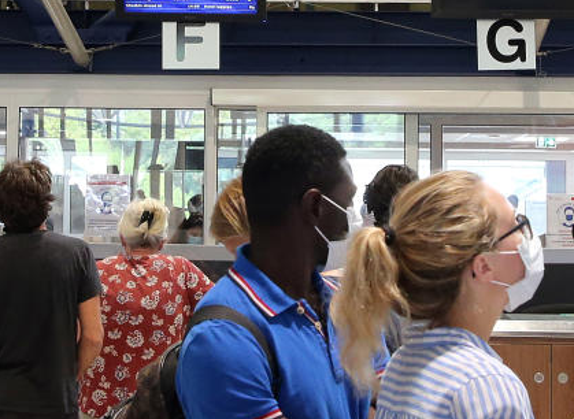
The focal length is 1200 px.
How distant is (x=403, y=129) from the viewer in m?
12.8

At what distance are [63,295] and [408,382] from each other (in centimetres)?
264

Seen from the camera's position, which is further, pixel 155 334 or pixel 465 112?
pixel 465 112

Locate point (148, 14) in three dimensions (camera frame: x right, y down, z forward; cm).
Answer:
(-101, -142, 881)

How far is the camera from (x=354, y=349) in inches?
67.7

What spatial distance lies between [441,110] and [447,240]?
11.2 meters

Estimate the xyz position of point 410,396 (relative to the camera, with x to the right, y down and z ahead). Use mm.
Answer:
(170, 258, 1658)

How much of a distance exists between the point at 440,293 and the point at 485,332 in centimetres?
9

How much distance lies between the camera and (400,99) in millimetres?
12735

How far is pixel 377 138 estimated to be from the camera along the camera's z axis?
12791 millimetres

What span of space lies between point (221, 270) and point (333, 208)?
16.2 ft

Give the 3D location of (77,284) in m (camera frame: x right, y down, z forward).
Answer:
(-0.74, 0.26, 4.20)

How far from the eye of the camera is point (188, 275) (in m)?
4.72

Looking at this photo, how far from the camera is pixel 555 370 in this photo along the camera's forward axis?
16.6ft

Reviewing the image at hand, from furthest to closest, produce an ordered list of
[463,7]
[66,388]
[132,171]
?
[132,171], [463,7], [66,388]

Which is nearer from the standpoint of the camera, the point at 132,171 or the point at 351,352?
the point at 351,352

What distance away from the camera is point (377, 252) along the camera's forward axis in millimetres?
1705

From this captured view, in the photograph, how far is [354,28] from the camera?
12.8 metres

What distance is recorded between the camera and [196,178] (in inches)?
498

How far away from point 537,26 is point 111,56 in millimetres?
4407

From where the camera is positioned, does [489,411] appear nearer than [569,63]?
Yes

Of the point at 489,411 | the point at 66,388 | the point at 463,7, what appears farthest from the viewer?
the point at 463,7

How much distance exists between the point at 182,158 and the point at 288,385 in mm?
11072
